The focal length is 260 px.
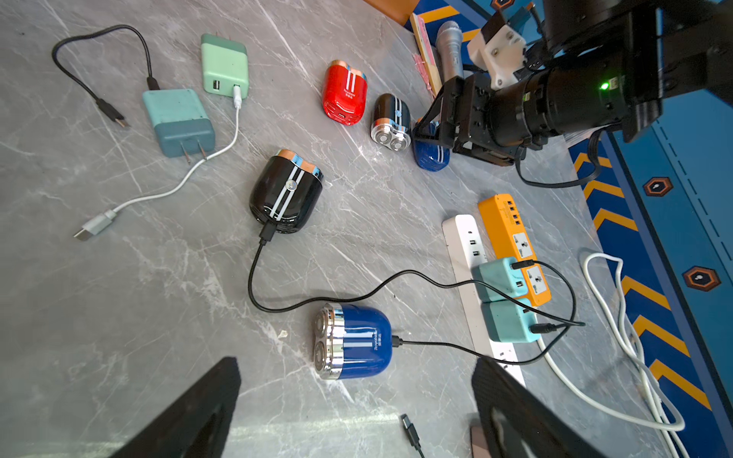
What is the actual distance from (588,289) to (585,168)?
0.391m

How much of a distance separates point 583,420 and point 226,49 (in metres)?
0.634

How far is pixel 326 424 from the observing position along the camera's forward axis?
0.215m

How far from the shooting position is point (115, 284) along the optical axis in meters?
0.180

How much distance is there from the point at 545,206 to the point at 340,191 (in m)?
0.464

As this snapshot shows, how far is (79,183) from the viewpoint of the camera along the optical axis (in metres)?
0.188

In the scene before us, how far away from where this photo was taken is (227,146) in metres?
0.243

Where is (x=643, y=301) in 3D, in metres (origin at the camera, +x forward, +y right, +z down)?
(0.573, 0.638, 0.160)

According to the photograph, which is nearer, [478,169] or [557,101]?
[557,101]

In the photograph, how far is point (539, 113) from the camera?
0.741 ft

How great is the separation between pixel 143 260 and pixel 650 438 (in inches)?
30.29

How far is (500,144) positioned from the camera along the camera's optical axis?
0.269 metres

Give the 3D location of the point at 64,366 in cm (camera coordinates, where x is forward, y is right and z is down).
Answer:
(15.7, -18.0, 8.1)

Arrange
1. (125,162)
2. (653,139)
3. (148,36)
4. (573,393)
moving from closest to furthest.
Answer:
(125,162) → (148,36) → (573,393) → (653,139)

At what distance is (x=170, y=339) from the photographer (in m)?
0.185

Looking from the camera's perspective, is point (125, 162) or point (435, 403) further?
point (435, 403)

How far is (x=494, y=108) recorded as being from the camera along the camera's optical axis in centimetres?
26.2

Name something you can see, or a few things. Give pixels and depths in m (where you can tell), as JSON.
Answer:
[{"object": "black shaver", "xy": [286, 194], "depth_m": 0.227}, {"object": "teal adapter", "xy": [510, 321], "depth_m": 0.276}, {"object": "black cable", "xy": [436, 344]}, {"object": "blue electric shaver", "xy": [353, 341], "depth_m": 0.212}, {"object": "white power strip", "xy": [460, 237], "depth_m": 0.332}]
